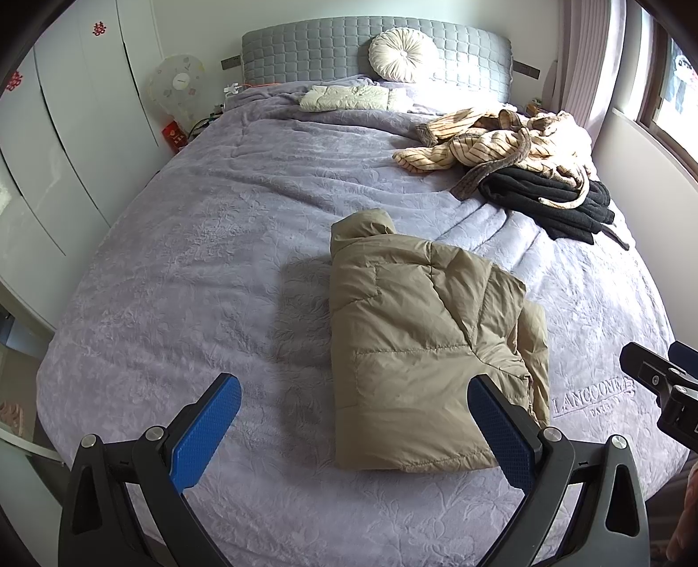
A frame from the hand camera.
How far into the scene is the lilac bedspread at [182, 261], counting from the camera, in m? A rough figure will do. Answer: 0.56m.
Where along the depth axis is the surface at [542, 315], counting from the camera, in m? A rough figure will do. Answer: 0.34m.
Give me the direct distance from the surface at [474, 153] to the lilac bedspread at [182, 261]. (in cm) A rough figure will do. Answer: 76cm.
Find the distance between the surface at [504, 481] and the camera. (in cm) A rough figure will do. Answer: 25cm.
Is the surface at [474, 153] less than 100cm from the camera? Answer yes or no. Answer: Yes.
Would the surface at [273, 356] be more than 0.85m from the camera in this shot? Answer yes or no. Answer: No.
